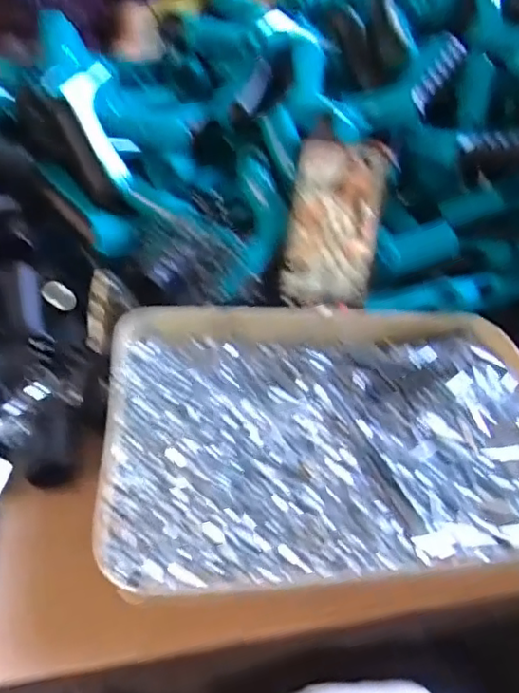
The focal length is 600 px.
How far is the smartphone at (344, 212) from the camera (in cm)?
53.5
